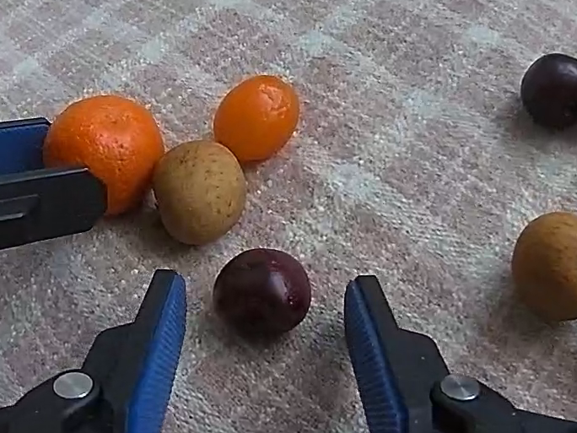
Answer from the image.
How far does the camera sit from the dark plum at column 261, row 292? 11.9 centimetres.
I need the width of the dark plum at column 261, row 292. 2.3 centimetres.
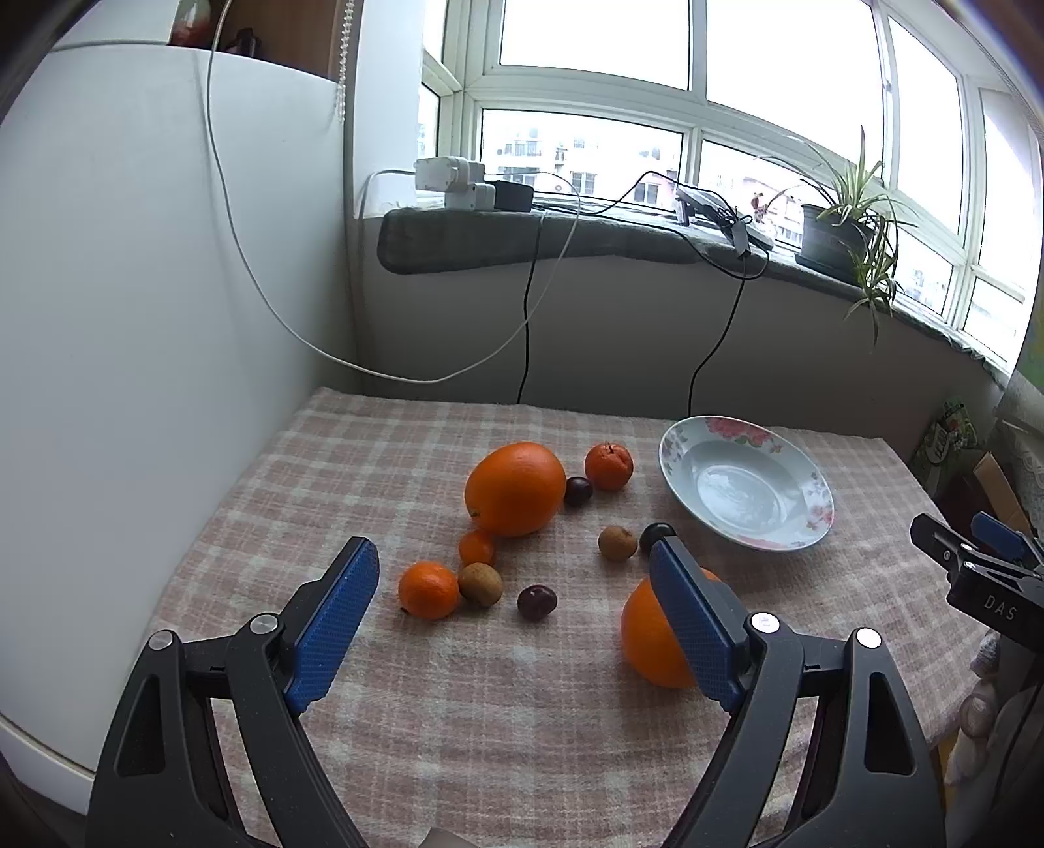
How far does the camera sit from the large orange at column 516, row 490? 26.5 centimetres.
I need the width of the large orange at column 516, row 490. 7.3 centimetres.
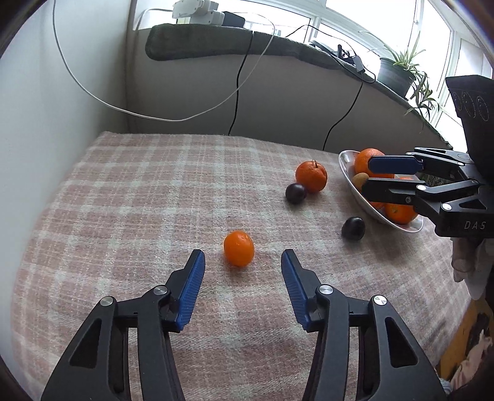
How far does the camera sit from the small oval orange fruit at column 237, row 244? 14.5 centimetres.
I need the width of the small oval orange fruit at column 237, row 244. 2.4 centimetres.
